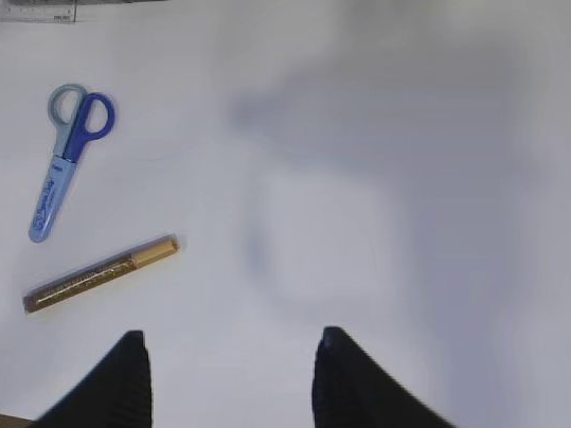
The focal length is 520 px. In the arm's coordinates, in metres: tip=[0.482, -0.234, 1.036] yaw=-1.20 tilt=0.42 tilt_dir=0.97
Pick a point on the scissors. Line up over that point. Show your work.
Scissors: pixel (73, 137)
Where the gripper would land: (308, 241)
Error right in the picture ≈ -0.178 m
Error up in the picture ≈ 0.075 m
Picture right, in the arm's axes = (cos(yaw), sin(yaw)) = (cos(-1.20), sin(-1.20)) = (0.362, -0.932)
Picture up, in the arm's axes = (-sin(yaw), cos(yaw)) = (0.932, 0.362)
Move = error right · picture right + error up · picture up = -0.178 · (0.362, -0.932) + 0.075 · (0.932, 0.362) = (0.005, 0.193) m
New position = tip + move = (0.482, -0.234) + (0.005, 0.193) = (0.487, -0.041) m
Length of the move = √(0.005² + 0.193²) = 0.193 m
Lined up to begin with (within 0.02 m)? 0.193 ≥ 0.02, so no
